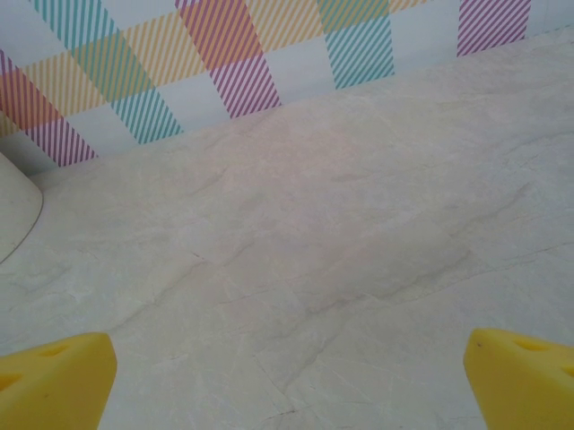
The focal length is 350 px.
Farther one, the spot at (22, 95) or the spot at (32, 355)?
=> spot at (22, 95)
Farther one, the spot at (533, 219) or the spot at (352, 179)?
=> spot at (352, 179)
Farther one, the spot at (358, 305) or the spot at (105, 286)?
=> spot at (105, 286)
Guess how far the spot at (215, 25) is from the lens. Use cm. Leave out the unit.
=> 47
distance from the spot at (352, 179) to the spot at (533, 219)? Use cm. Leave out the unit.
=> 18
